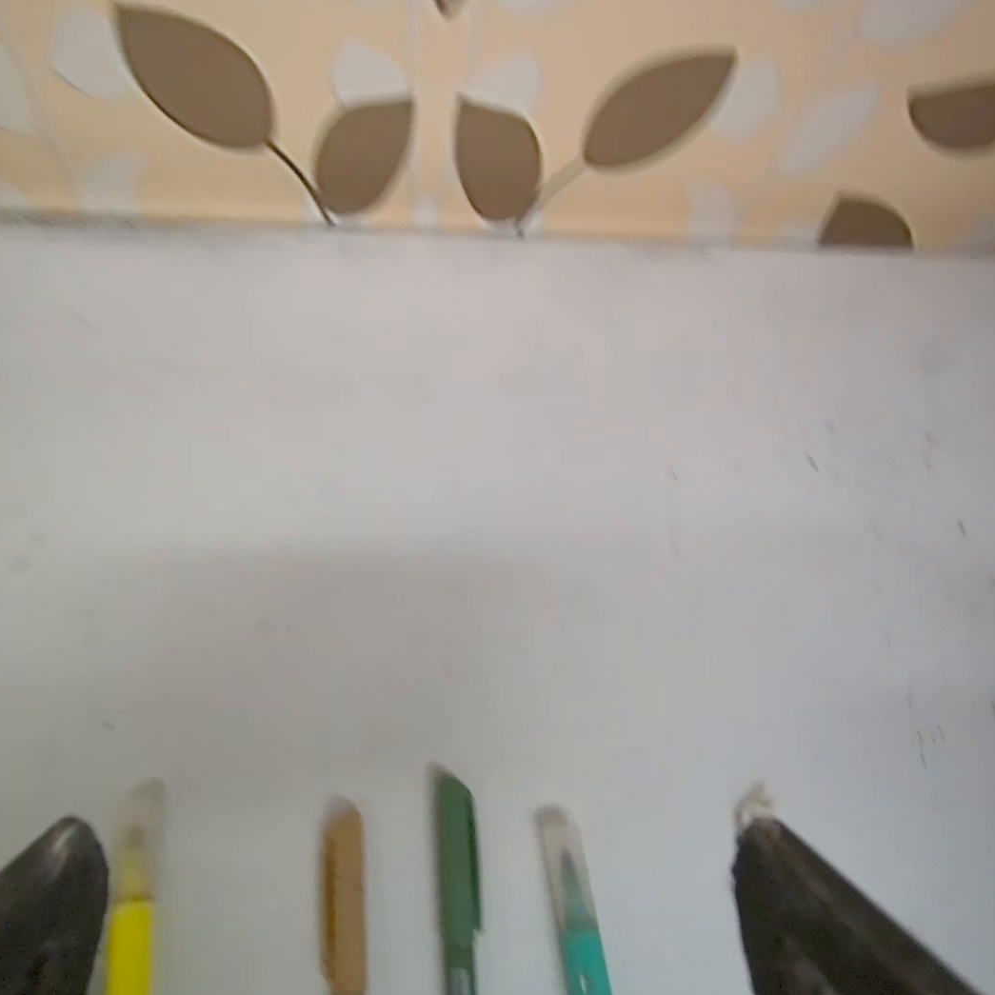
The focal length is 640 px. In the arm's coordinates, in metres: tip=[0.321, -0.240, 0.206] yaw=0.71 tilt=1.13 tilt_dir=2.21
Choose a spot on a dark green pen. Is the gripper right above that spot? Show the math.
Dark green pen: at (459, 872)
Going straight down, the gripper lands at: (350, 951)
Offset right in the picture ≈ 0.042 m
Offset up in the picture ≈ 0.024 m
Picture right, in the arm's axes = (cos(yaw), sin(yaw)) = (cos(0.71), sin(0.71)) = (0.758, 0.652)
Picture up, in the arm's axes = (-sin(yaw), cos(yaw)) = (-0.652, 0.758)
Move = offset right × picture right + offset up × picture up = 0.042 × (0.758, 0.652) + 0.024 × (-0.652, 0.758) = (0.016, 0.046) m
Target = tip + move = (0.321, -0.240) + (0.016, 0.046) = (0.337, -0.194) m
Distance to move = √(0.016² + 0.046²) = 0.049 m
Lined up (within 0.02 m)? 0.049 ≥ 0.02, so no
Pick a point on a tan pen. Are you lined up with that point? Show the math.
Tan pen: at (346, 913)
Going straight down, the gripper lands at: (350, 951)
Offset right in the picture ≈ -0.002 m
Offset up in the picture ≈ 0.011 m
Picture right, in the arm's axes = (cos(yaw), sin(yaw)) = (cos(0.71), sin(0.71)) = (0.758, 0.652)
Picture up, in the arm's axes = (-sin(yaw), cos(yaw)) = (-0.652, 0.758)
Move = offset right × picture right + offset up × picture up = -0.002 × (0.758, 0.652) + 0.011 × (-0.652, 0.758) = (-0.009, 0.007) m
Target = tip + move = (0.321, -0.240) + (-0.009, 0.007) = (0.312, -0.233) m
Distance to move = √((-0.009)² + 0.007²) = 0.011 m
Lined up (within 0.02 m)? 0.011 < 0.02, so yes
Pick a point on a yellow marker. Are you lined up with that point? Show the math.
Yellow marker: at (129, 951)
Going straight down, the gripper lands at: (350, 951)
Offset right in the picture ≈ -0.082 m
Offset up in the picture ≈ -0.001 m
Picture right, in the arm's axes = (cos(yaw), sin(yaw)) = (cos(0.71), sin(0.71)) = (0.758, 0.652)
Picture up, in the arm's axes = (-sin(yaw), cos(yaw)) = (-0.652, 0.758)
Move = offset right × picture right + offset up × picture up = -0.082 × (0.758, 0.652) + (-0.001) × (-0.652, 0.758) = (-0.062, -0.054) m
Target = tip + move = (0.321, -0.240) + (-0.062, -0.054) = (0.259, -0.294) m
Distance to move = √((-0.062)² + (-0.054)²) = 0.082 m
Lined up (within 0.02 m)? 0.082 ≥ 0.02, so no
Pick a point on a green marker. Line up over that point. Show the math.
Green marker: at (583, 934)
Going straight down, the gripper lands at: (350, 951)
Offset right in the picture ≈ 0.094 m
Offset up in the picture ≈ 0.006 m
Picture right, in the arm's axes = (cos(yaw), sin(yaw)) = (cos(0.71), sin(0.71)) = (0.758, 0.652)
Picture up, in the arm's axes = (-sin(yaw), cos(yaw)) = (-0.652, 0.758)
Move = offset right × picture right + offset up × picture up = 0.094 × (0.758, 0.652) + 0.006 × (-0.652, 0.758) = (0.067, 0.066) m
Target = tip + move = (0.321, -0.240) + (0.067, 0.066) = (0.388, -0.174) m
Distance to move = √(0.067² + 0.066²) = 0.094 m
Lined up to begin with (within 0.02 m)? 0.094 ≥ 0.02, so no
